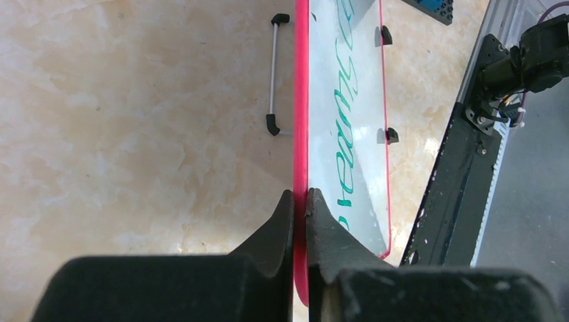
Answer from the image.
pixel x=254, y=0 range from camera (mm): 415
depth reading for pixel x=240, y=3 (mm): 406
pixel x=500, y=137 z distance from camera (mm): 569
